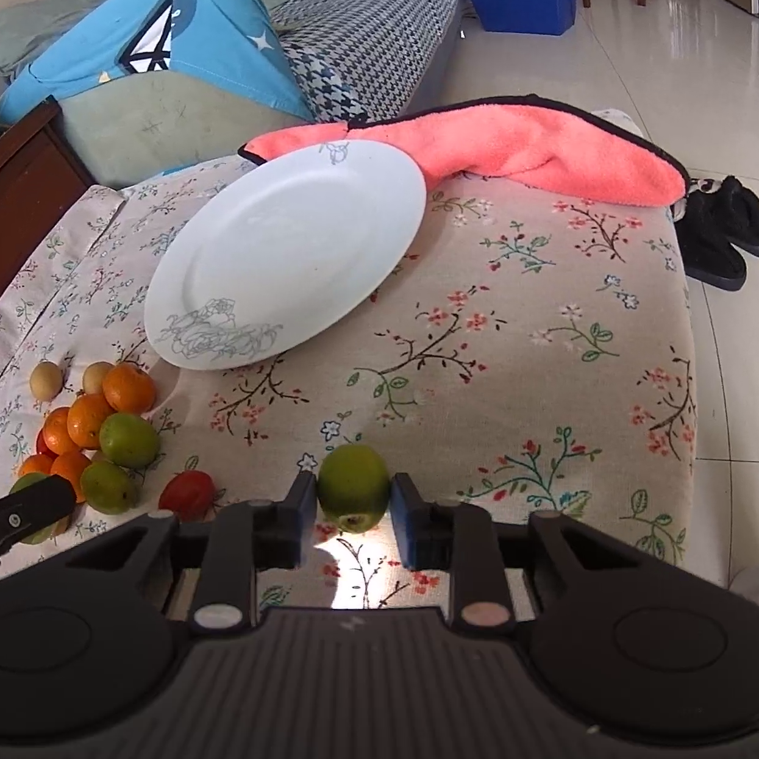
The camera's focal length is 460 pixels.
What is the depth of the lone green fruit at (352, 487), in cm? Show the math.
Real span ≈ 2.8 cm
Endpoints: (348, 531), (358, 443)
Span in pixels = √((358 - 348)² + (531 - 443)²) = 89 px
Depth = focal length · real span / span in pixels = 460 · 2.8 / 89 = 14.5 cm
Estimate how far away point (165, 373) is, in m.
0.261
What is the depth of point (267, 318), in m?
0.247
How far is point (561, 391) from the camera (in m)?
0.177
